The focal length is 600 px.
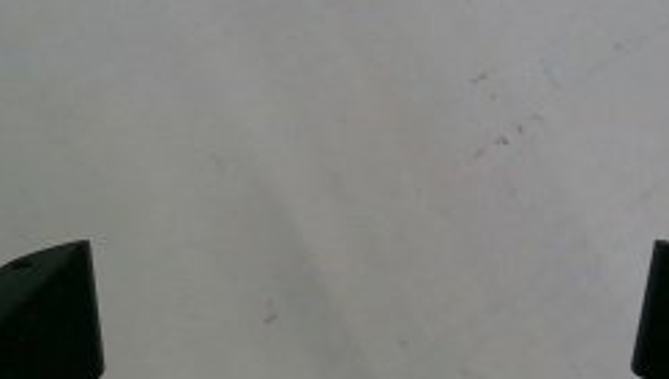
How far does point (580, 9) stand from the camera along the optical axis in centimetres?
26.1

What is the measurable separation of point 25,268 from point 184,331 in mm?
152

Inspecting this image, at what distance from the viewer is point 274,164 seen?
23.9cm

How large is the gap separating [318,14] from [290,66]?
0.025 m

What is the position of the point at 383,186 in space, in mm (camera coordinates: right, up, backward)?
(20, 1, -242)

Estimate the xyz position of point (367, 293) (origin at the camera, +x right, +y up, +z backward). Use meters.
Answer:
(0.013, -0.041, -0.235)

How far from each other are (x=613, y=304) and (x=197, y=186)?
0.175 metres

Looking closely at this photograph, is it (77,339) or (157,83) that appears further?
(157,83)

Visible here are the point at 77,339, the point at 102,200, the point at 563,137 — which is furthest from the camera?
the point at 563,137

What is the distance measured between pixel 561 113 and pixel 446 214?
6.5 cm

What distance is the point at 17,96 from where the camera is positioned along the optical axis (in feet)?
0.762

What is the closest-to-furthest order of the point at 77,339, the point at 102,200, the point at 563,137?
the point at 77,339 < the point at 102,200 < the point at 563,137

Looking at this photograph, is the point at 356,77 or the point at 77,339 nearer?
the point at 77,339

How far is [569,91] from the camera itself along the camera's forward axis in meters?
0.255

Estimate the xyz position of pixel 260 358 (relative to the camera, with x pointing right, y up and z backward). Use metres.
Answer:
(-0.029, -0.066, -0.227)

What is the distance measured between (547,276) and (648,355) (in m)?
0.153

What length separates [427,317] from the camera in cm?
23.6

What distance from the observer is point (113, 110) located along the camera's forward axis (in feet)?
0.772

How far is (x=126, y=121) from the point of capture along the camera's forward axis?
0.235 metres

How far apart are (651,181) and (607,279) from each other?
0.046 m

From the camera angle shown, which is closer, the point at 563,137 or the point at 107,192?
the point at 107,192

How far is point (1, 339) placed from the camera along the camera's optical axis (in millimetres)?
68

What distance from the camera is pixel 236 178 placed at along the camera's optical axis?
9.31 inches
